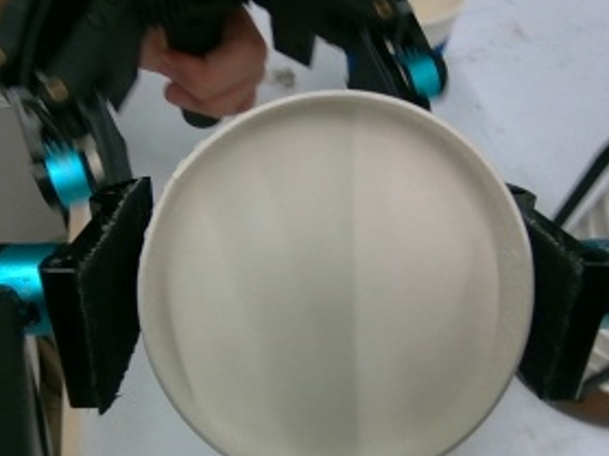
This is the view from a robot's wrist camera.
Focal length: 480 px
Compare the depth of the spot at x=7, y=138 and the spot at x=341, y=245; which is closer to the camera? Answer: Closer: the spot at x=341, y=245
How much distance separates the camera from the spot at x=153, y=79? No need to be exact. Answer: About 41 cm.
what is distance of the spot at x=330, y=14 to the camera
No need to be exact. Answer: Depth: 16 cm.
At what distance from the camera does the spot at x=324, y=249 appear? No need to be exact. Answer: The camera is 8 cm from the spot at x=324, y=249.
